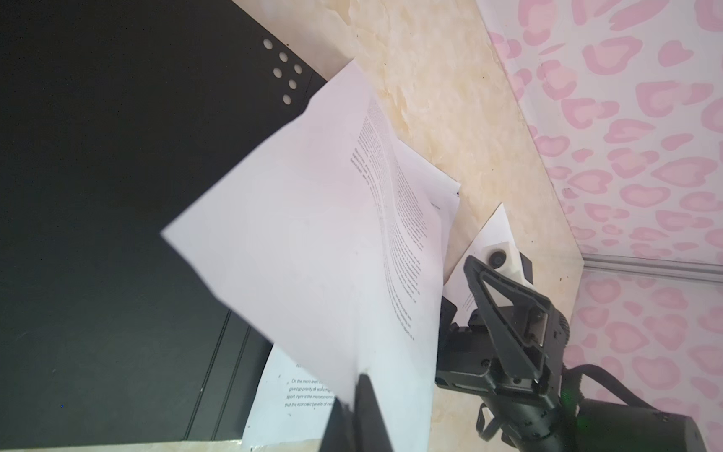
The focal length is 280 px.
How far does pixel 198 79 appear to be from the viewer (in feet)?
0.670

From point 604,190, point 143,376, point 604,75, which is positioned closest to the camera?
point 143,376

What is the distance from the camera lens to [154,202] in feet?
0.622

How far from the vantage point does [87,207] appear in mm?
168

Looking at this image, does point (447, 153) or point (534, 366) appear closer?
point (534, 366)

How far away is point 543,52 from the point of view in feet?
1.547

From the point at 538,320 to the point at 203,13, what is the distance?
32.5 cm

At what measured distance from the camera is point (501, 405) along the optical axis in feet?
0.730

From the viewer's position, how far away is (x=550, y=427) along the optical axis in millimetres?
226

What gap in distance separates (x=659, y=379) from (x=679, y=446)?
0.662 metres

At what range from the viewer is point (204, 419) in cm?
21.1

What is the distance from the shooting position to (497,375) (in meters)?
0.214

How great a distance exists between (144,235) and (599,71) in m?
0.633

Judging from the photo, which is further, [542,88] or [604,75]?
[542,88]

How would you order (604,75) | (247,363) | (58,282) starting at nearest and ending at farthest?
(58,282) → (247,363) → (604,75)

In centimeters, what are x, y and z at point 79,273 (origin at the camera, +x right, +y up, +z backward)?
(-17.3, -2.7, -16.6)

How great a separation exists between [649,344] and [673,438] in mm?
682

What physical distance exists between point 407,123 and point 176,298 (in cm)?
28.9

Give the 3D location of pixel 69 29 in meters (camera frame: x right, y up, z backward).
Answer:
(-0.173, 0.109, -0.162)

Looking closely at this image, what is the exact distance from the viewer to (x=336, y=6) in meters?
0.278

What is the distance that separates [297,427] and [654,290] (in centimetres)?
90.1

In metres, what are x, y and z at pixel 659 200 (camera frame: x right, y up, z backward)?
(0.599, 0.047, -0.586)

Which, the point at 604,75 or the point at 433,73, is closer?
the point at 433,73
